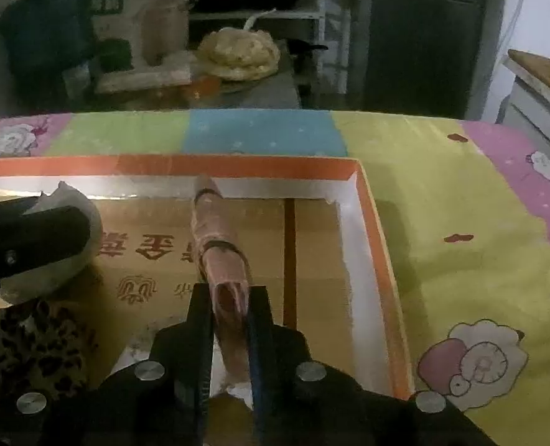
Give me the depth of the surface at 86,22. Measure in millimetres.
787

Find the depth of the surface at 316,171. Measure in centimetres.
21.8

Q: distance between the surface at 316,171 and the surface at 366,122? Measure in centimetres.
13.5

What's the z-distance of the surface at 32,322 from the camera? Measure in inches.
5.0

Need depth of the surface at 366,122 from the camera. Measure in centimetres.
32.5

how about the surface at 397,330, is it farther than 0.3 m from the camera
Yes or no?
No.

